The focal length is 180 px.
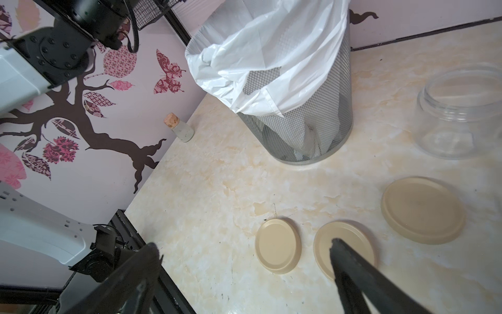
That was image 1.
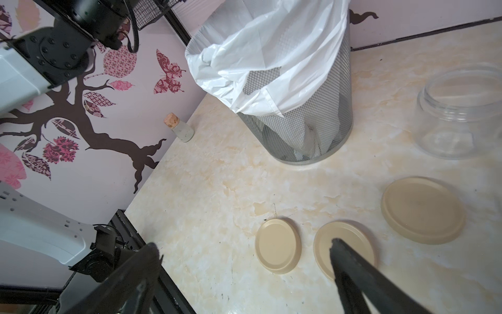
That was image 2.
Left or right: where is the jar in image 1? right
